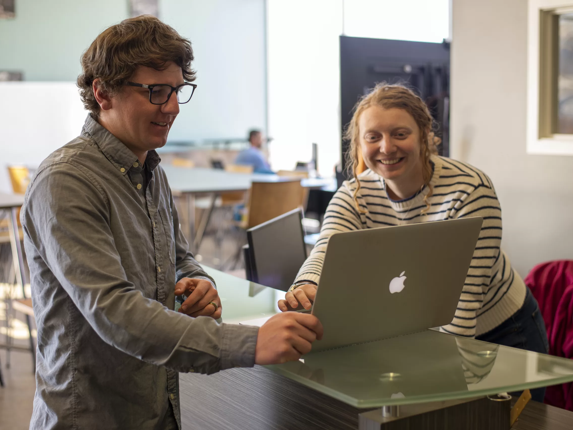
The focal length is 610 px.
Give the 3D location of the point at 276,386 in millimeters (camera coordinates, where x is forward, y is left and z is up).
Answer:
(1392, 23, -394)

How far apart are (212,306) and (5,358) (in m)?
3.03

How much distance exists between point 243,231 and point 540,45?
4.57m

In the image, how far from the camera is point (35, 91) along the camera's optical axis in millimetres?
7773

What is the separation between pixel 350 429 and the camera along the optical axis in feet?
4.06

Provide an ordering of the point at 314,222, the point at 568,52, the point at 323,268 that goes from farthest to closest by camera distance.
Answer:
the point at 314,222, the point at 568,52, the point at 323,268

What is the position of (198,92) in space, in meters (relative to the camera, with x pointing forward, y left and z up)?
(9.59, 1.40, 1.94)

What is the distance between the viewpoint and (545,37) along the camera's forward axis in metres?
2.90

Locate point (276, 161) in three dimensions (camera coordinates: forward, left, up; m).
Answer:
(9.76, 0.16, 0.87)

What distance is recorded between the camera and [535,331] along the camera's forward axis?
1.93m

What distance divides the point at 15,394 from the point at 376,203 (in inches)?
95.4

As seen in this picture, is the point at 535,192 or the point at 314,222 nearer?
the point at 535,192

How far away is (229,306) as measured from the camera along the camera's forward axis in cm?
152

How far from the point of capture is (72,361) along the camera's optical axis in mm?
1115

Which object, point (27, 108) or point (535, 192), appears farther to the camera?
point (27, 108)

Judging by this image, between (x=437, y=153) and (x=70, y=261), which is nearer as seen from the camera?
(x=70, y=261)

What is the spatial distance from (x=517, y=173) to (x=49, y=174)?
100.0 inches

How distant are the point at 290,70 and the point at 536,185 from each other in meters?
6.93

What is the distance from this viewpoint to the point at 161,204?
1342 mm

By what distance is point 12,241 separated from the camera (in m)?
4.72

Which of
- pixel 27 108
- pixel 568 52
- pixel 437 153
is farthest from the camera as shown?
pixel 27 108

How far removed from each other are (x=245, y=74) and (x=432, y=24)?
472cm

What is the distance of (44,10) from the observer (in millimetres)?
8268
